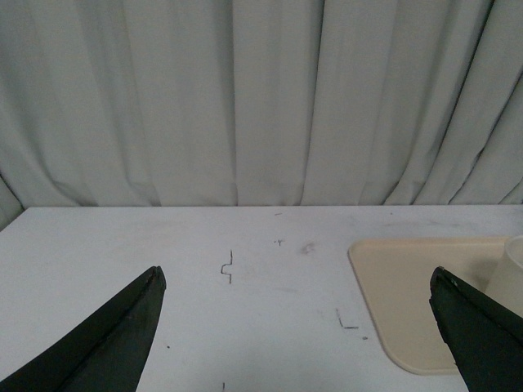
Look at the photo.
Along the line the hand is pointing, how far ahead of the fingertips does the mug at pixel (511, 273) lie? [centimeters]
The mug at pixel (511, 273): 19.9 cm.

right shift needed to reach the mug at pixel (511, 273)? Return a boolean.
true

